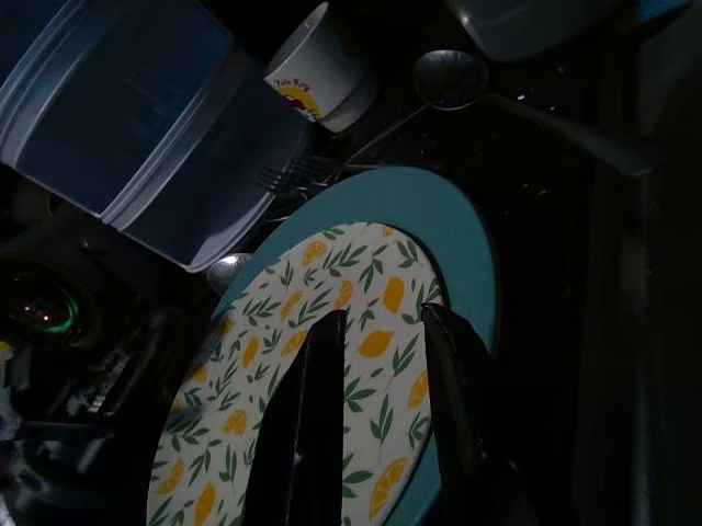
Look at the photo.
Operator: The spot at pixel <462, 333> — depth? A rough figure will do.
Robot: roughly 9 cm
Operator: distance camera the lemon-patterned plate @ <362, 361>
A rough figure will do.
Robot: roughly 19 cm
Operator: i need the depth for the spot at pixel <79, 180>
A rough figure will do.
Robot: roughly 38 cm
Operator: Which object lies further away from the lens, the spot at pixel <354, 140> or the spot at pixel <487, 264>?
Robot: the spot at pixel <354, 140>
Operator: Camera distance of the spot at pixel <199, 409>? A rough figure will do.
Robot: roughly 26 cm
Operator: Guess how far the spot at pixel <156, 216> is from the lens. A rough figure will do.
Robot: roughly 40 cm
